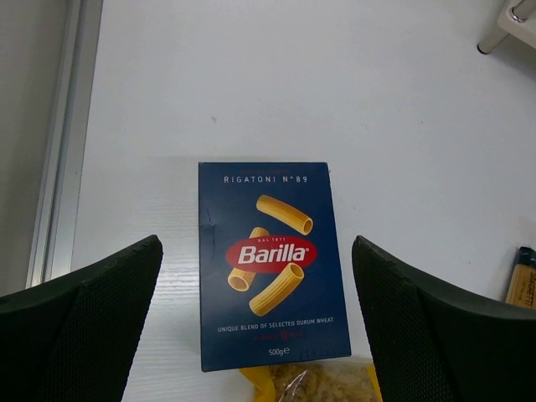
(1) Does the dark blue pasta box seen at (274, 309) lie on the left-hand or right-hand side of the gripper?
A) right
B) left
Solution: A
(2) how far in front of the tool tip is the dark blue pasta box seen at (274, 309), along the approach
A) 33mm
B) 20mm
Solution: A
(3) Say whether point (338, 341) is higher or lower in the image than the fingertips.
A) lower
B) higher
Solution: A
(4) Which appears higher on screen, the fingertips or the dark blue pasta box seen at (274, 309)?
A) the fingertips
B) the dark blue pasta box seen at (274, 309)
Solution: A
